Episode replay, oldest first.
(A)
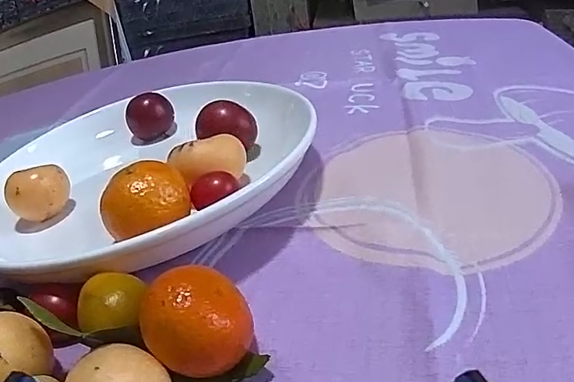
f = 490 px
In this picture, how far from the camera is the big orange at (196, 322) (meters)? Looks like 0.18 m.
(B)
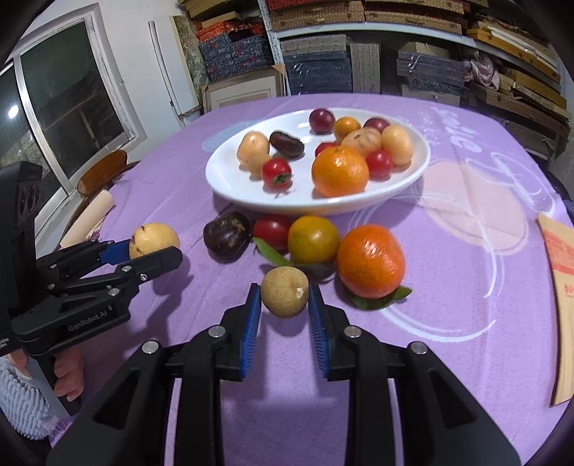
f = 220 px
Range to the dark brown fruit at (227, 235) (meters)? I'd say 0.18 m.
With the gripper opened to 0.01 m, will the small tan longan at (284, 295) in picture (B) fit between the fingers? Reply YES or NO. NO.
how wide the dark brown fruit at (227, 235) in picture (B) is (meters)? That'd be about 0.04 m.
